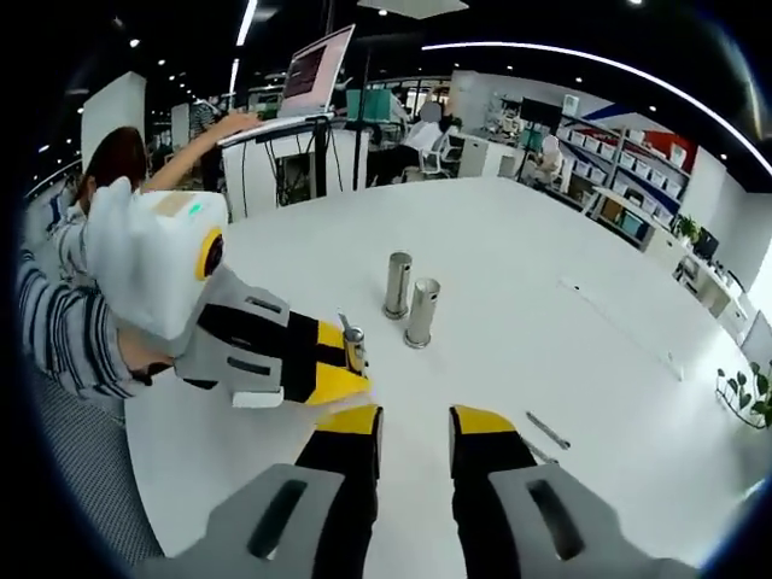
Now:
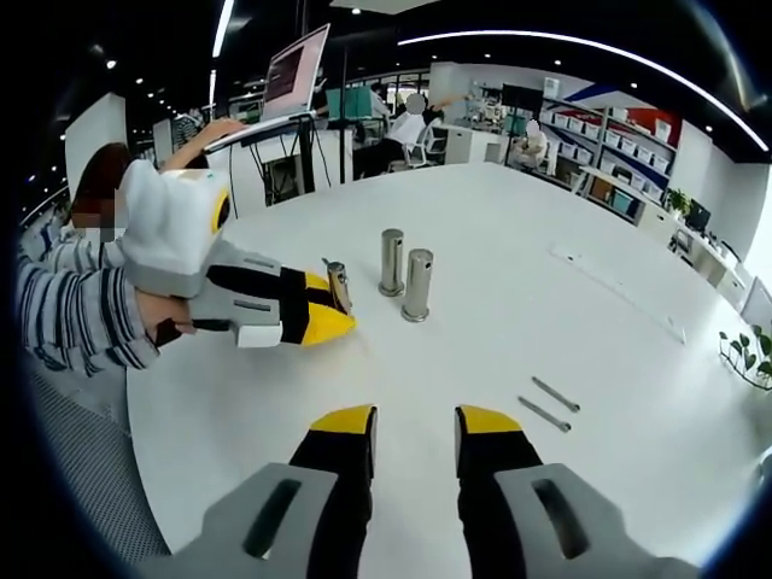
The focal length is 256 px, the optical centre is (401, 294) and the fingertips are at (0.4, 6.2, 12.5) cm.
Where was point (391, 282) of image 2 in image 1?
[395, 305]
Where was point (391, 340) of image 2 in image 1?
[392, 367]
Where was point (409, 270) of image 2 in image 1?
[414, 298]
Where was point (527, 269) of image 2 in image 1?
[532, 298]
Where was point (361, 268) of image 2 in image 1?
[366, 286]
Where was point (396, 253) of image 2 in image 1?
[402, 279]
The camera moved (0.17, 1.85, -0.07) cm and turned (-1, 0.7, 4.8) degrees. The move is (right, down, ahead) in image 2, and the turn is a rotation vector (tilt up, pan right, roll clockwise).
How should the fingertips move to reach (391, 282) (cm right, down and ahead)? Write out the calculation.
In image 1: (395, 305)
Lens distortion: small
With the camera's turn undone = (395, 305) rotated by (1, -0.7, -4.8) degrees = (393, 301)
Parallax in y = 301 − 282 = 19 px
Pixels from centre = 301 − 294 = 7 px
Depth = (focal length × move down − pixels from centre × move ahead) / parallax = (256 × 1.85 − 7 × (-0.07)) / 19 = (473.6 − (-0.49)) / 19 = 474.09 / 19 = 25.0 cm
Right of the camera = (x − centre x) × depth / focal length = (391 − 401) × 25.0 / 256 = -1.0 cm
Down from the camera = (y − centre y) × depth / focal length = (282 − 294) × 25.0 / 256 = -1.2 cm
Offset = (right, down, depth) − fingertips = (-1.0, -1.2, 25.0) − (0.4, 6.2, 12.5) = (-1.4, -7.4, 12.5) cm
Between the fingers? no
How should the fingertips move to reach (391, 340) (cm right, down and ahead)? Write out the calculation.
In image 1: (392, 367)
Lens distortion: small
With the camera's turn undone = (392, 367) rotated by (1, -0.7, -4.8) degrees = (395, 363)
Parallax in y = 363 − 340 = 23 px
Pixels from centre = 363 − 294 = 69 px
Depth = (focal length × move down − pixels from centre × move ahead) / parallax = (256 × 1.85 − 69 × (-0.07)) / 23 = (473.6 − (-4.83)) / 23 = 478.43 / 23 = 20.8 cm
Right of the camera = (x − centre x) × depth / focal length = (391 − 401) × 20.8 / 256 = -0.8 cm
Down from the camera = (y − centre y) × depth / focal length = (340 − 294) × 20.8 / 256 = 3.7 cm
Offset = (right, down, depth) − fingertips = (-0.8, 3.7, 20.8) − (0.4, 6.2, 12.5) = (-1.2, -2.5, 8.3) cm
Between the fingers? no
